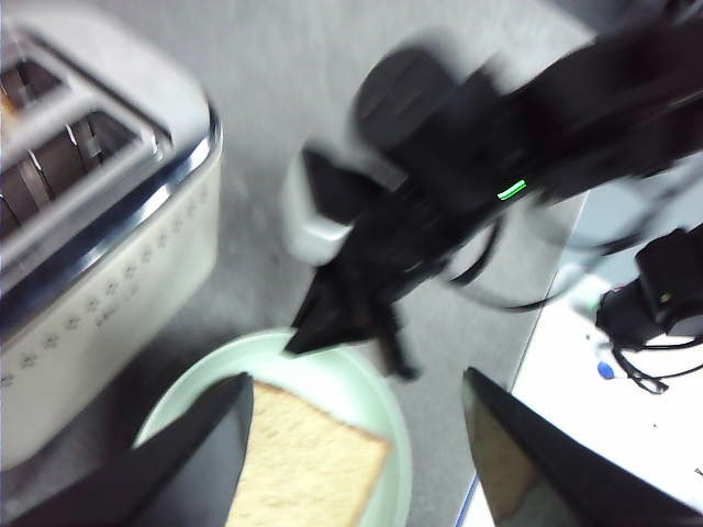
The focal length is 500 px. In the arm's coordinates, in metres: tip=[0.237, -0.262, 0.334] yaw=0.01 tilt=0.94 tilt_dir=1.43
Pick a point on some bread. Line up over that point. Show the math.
Bread: at (313, 467)
Spot straight below the gripper: (287, 508)
Gap right in the picture ≈ 0.015 m
Gap up in the picture ≈ 0.025 m
Picture right, in the arm's axes = (cos(yaw), sin(yaw)) = (cos(0.01), sin(0.01)) = (1.000, 0.010)
Picture up, in the arm's axes = (-sin(yaw), cos(yaw)) = (-0.010, 1.000)
Move = gap right × picture right + gap up × picture up = 0.015 × (1.000, 0.010) + 0.025 × (-0.010, 1.000) = (0.015, 0.025) m
New position = tip + move = (0.237, -0.262) + (0.015, 0.025) = (0.252, -0.237) m
Distance to move = √(0.015² + 0.025²) = 0.029 m
Lined up to begin with (within 0.02 m)? 0.029 ≥ 0.02, so no
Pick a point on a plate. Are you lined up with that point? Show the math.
Plate: at (335, 379)
Spot straight below the gripper: (287, 508)
Gap right in the picture ≈ 0.030 m
Gap up in the picture ≈ 0.089 m
Picture right, in the arm's axes = (cos(yaw), sin(yaw)) = (cos(0.01), sin(0.01)) = (1.000, 0.010)
Picture up, in the arm's axes = (-sin(yaw), cos(yaw)) = (-0.010, 1.000)
Move = gap right × picture right + gap up × picture up = 0.030 × (1.000, 0.010) + 0.089 × (-0.010, 1.000) = (0.029, 0.089) m
New position = tip + move = (0.237, -0.262) + (0.029, 0.089) = (0.266, -0.173) m
Distance to move = √(0.029² + 0.089²) = 0.094 m
Lined up (within 0.02 m)? 0.094 ≥ 0.02, so no
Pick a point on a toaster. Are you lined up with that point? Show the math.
Toaster: at (113, 134)
Spot straight below the gripper: (287, 508)
Gap right in the picture ≈ -0.126 m
Gap up in the picture ≈ 0.188 m
Picture right, in the arm's axes = (cos(yaw), sin(yaw)) = (cos(0.01), sin(0.01)) = (1.000, 0.010)
Picture up, in the arm's axes = (-sin(yaw), cos(yaw)) = (-0.010, 1.000)
Move = gap right × picture right + gap up × picture up = -0.126 × (1.000, 0.010) + 0.188 × (-0.010, 1.000) = (-0.128, 0.187) m
New position = tip + move = (0.237, -0.262) + (-0.128, 0.187) = (0.109, -0.075) m
Distance to move = √((-0.128)² + 0.187²) = 0.227 m
Lined up (within 0.02 m)? 0.227 ≥ 0.02, so no
